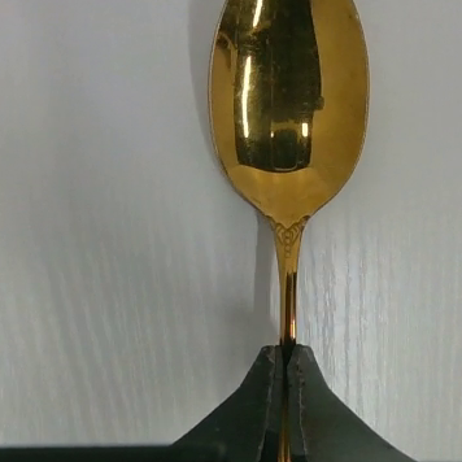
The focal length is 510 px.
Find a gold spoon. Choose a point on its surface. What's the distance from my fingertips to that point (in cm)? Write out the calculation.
Where the fingertips would meet: at (286, 359), depth: about 14.9 cm
Gold spoon: at (287, 99), depth: about 12.7 cm
Ahead = object depth - fingertip depth = 12.7 - 14.9 = -2.2 cm
Right of the fingertips: about 0.0 cm
Down from the fingertips: about -6.8 cm
Distance = sqrt(ahead^2 + right^2 + down^2) = sqrt((-2.2)^2 + 0.0^2 + (-6.8)^2) = 7.1 cm
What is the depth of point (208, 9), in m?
0.132
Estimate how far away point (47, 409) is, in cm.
14.2
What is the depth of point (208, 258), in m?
0.145
